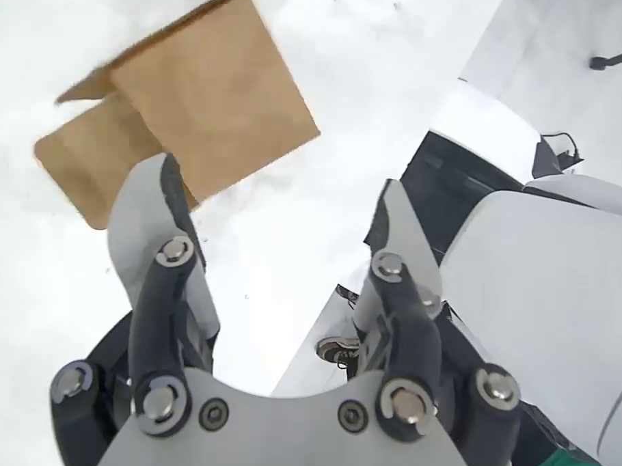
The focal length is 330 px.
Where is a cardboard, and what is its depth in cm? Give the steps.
Position in the image: (206, 89)
Edges: (127, 49), (211, 195)
Apparent span = √((211 − 127)² + (195 − 49)²) = 168 px
True span ≈ 8.5 cm
Distance from the camera = focal length × true span ÷ apparent span = 330 × 8.5 ÷ 168 = 16.7 cm
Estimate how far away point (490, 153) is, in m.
0.742
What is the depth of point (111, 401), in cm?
7.1
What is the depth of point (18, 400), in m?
0.289
